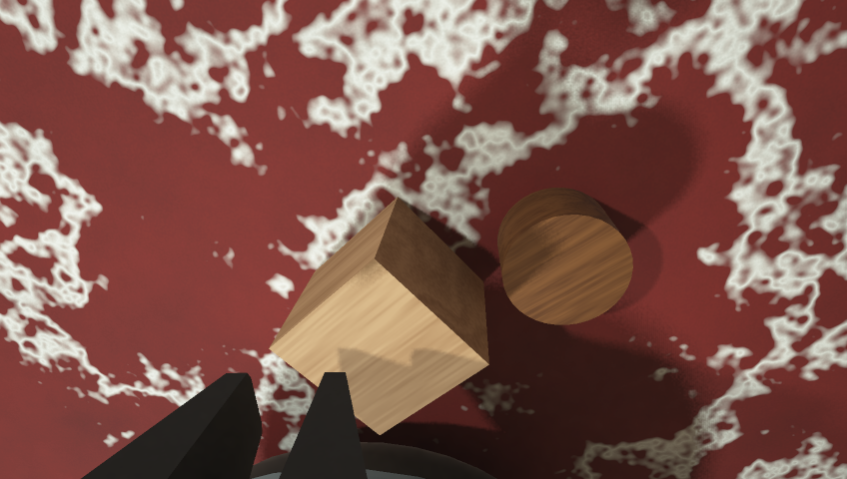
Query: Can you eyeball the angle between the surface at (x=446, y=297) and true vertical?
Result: 0°.
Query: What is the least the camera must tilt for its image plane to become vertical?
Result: 64°.
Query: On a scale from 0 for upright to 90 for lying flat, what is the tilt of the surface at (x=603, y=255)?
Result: 90°.
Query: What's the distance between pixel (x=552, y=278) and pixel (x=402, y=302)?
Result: 5 cm.
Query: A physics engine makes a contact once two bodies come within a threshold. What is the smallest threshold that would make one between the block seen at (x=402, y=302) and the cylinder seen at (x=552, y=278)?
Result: 1 cm.
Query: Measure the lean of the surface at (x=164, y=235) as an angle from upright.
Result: 90°.
